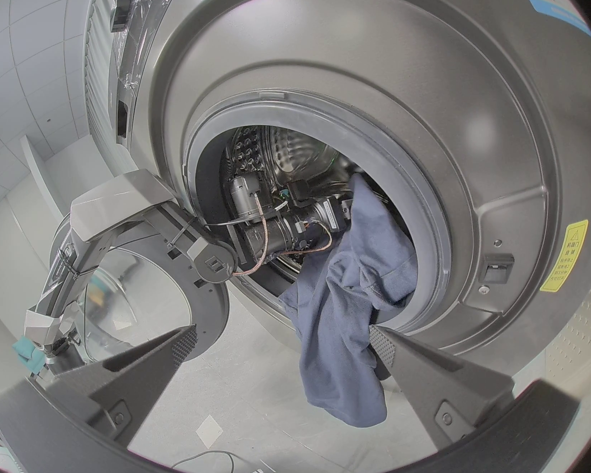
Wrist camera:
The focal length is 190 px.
Point [286, 289] and point [286, 94]: which of them is farther from the lens? Reply in plain English.
Answer: Between point [286, 289] and point [286, 94], the one lying at greater depth is point [286, 289].
Point [147, 116] and point [231, 400]: which of them is farther from the lens? Reply in plain English.
Answer: Between point [147, 116] and point [231, 400], the one lying at greater depth is point [231, 400].
Point [174, 153] and point [220, 197]: which of them is farther from the lens? Reply in plain English.
Answer: Between point [174, 153] and point [220, 197], the one lying at greater depth is point [220, 197].
What is the depth value of point [205, 127]? Reply in plain English.
Answer: Point [205, 127] has a depth from the camera of 136 millimeters.
